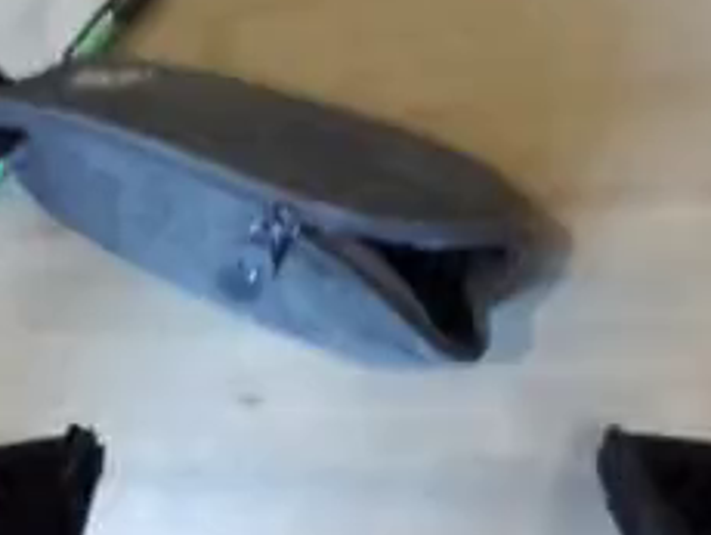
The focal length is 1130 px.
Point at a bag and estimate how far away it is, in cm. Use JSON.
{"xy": [233, 159], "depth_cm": 38.4}
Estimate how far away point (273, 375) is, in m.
0.465
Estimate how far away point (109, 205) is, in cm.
43.4
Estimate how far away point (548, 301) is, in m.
0.416
